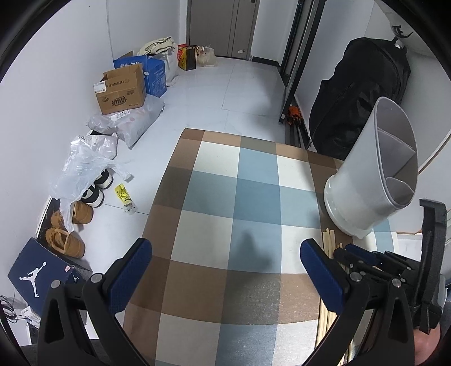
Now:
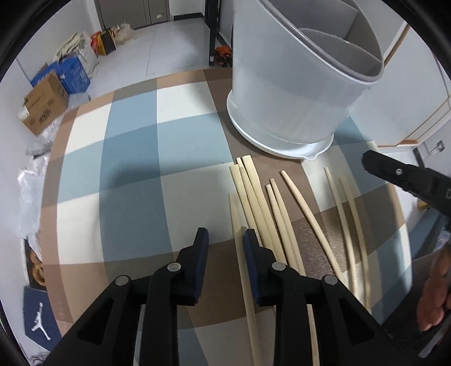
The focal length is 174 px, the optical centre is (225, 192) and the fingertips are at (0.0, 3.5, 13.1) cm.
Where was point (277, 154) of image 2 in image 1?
[342, 230]
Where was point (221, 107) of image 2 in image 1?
[318, 189]
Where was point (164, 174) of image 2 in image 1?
[283, 224]
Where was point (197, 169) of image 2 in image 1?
[303, 227]
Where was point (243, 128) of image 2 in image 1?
[332, 210]
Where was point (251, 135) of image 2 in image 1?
[335, 215]
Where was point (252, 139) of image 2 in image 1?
[335, 218]
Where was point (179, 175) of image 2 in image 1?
[292, 228]
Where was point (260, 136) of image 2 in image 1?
[339, 218]
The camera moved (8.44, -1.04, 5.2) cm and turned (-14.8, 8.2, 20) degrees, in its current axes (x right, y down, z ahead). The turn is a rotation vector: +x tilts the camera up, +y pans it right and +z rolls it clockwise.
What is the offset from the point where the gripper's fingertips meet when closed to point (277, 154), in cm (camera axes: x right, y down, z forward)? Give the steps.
Same point in image 1: (342, 230)
Lens distortion: too large to triangulate
Estimated depth ≈ 14.3 cm
Right of the camera ≈ 4.5 cm
Down from the camera ≈ -3.2 cm
Offset = (right, down, depth) − fingertips = (4.5, -3.2, 14.3) − (0.0, 3.5, 13.1) = (4.5, -6.7, 1.2) cm
Would closing now pinch that exact spot? no
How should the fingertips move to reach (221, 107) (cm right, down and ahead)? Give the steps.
Same point in image 1: (318, 189)
Lens distortion: too large to triangulate
Estimated depth ≈ 17.0 cm
Right of the camera ≈ -0.4 cm
Down from the camera ≈ -9.0 cm
Offset = (right, down, depth) − fingertips = (-0.4, -9.0, 17.0) − (0.0, 3.5, 13.1) = (-0.4, -12.5, 3.9) cm
Would closing now pinch that exact spot? no
